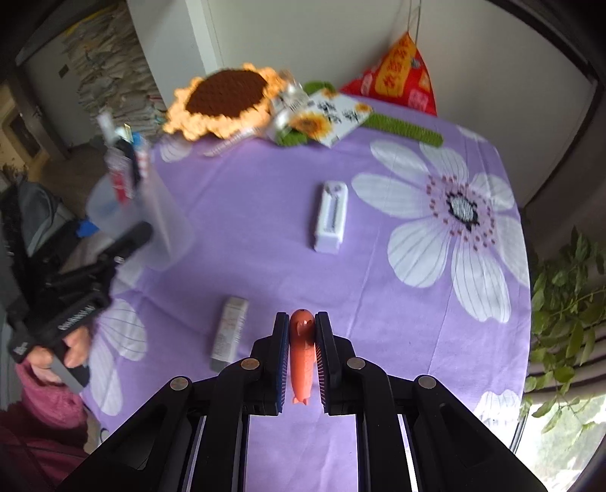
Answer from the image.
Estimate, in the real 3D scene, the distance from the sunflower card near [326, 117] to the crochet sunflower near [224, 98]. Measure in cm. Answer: About 14.4 centimetres
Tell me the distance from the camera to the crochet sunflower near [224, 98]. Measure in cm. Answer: About 25.4 centimetres
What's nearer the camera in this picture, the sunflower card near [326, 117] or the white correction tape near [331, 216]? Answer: The white correction tape
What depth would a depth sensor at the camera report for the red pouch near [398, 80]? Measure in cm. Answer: About 31.8 centimetres
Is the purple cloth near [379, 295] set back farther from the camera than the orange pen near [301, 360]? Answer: Yes
